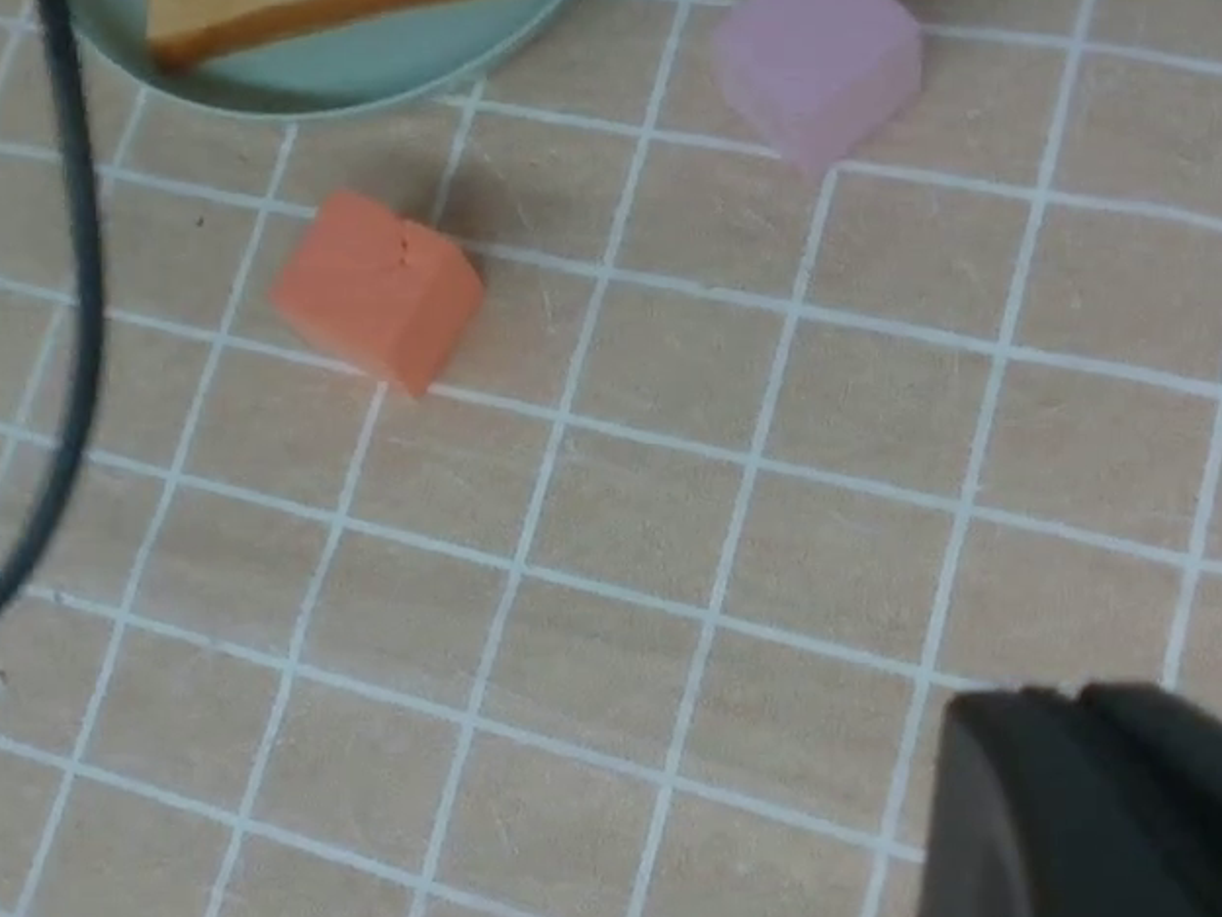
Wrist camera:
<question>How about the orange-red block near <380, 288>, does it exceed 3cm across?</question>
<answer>yes</answer>
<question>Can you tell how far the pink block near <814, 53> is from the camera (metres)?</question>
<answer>0.416m</answer>
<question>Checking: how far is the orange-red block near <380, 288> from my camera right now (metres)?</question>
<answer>0.428m</answer>
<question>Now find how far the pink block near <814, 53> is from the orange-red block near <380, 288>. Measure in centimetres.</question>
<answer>11.6cm</answer>
